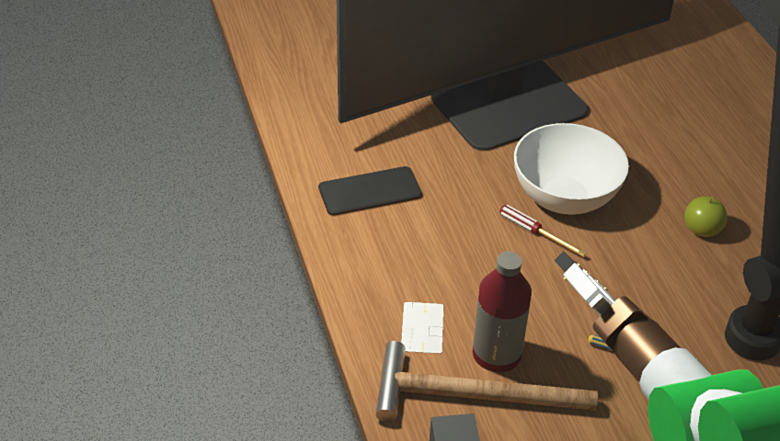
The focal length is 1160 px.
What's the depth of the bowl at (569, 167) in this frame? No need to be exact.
1.8 meters
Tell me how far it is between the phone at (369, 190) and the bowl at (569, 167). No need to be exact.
0.3 meters
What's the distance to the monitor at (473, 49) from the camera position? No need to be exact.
1.8 meters
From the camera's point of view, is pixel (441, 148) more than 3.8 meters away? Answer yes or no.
no
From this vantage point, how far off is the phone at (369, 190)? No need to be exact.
1.7 meters
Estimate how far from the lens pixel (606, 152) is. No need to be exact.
1.8 meters
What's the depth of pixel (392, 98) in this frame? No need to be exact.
1.8 meters
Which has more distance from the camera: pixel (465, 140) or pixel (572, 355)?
pixel (465, 140)
